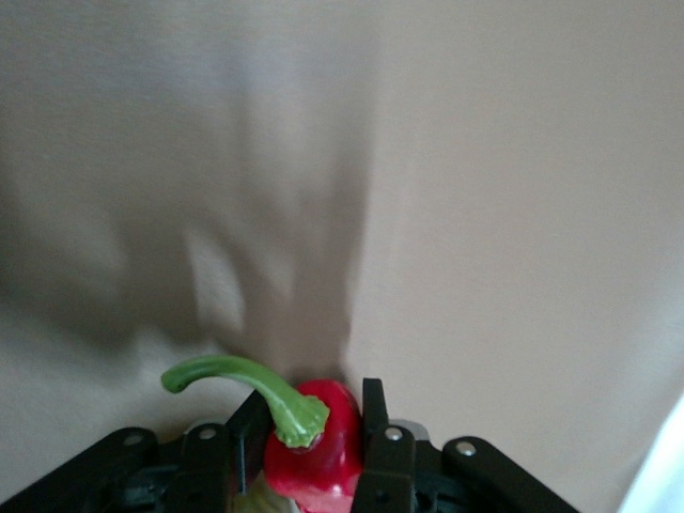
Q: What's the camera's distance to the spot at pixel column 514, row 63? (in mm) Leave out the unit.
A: 148
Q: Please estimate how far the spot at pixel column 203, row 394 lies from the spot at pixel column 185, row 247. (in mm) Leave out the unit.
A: 60
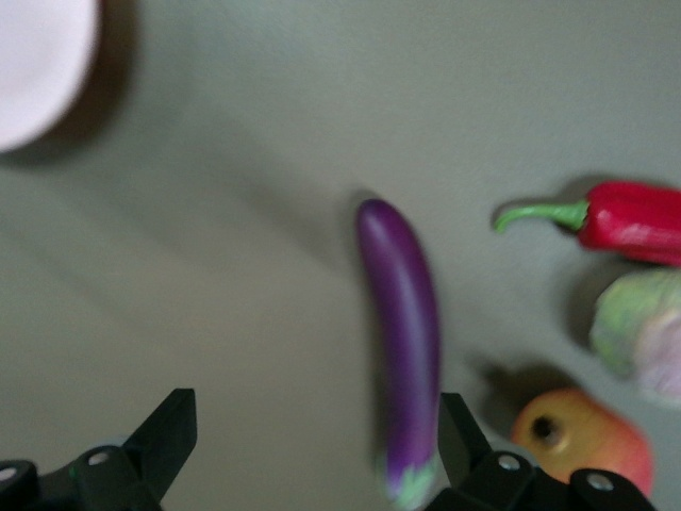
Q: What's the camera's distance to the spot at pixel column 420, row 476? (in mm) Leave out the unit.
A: 281
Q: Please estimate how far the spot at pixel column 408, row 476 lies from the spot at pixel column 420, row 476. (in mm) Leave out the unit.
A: 9
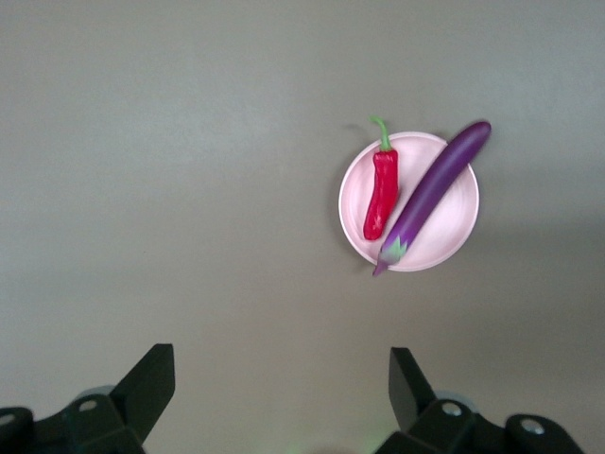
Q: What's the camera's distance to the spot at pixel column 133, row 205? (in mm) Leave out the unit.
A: 581
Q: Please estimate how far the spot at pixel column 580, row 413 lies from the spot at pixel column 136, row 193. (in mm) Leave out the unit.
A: 809
